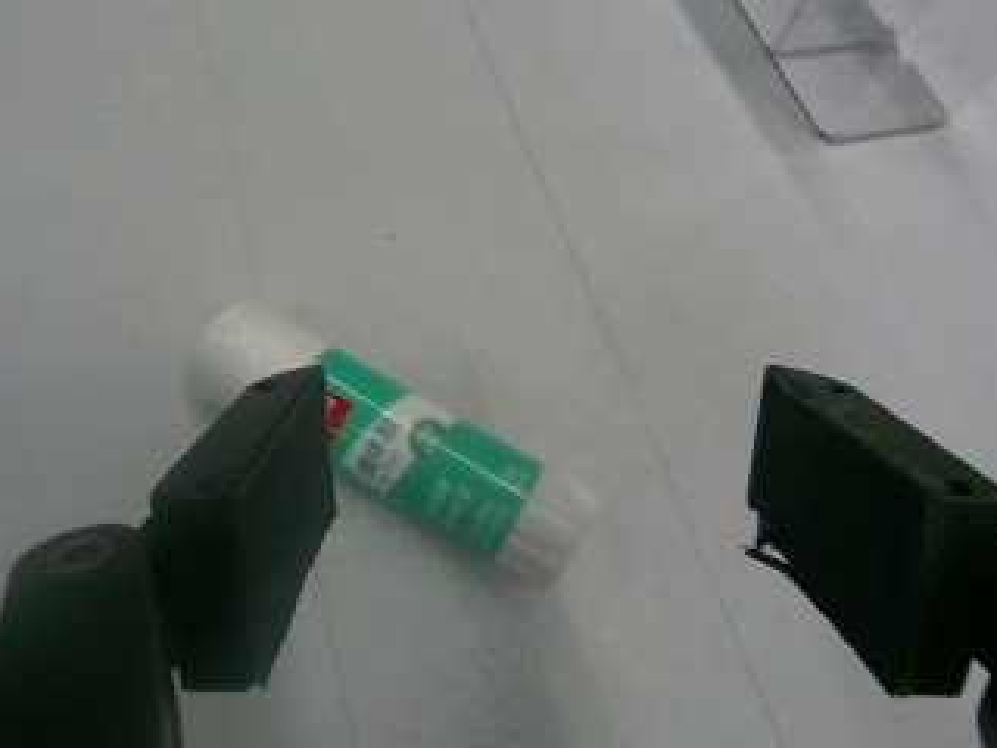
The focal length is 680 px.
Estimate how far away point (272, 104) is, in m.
0.213
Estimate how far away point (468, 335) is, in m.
0.188
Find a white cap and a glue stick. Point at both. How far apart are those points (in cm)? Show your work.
White cap: pixel (257, 347), depth: about 15.1 cm
Glue stick: pixel (415, 456), depth: about 14.6 cm
Difference in the image plane: about 4.3 cm
Depth difference = 15.1 - 14.6 = 0.5 cm
Distance = sqrt(difference in the image plane^2 + depth difference^2) = sqrt(4.3^2 + 0.5^2) = 4.3 cm
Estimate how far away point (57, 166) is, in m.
0.193
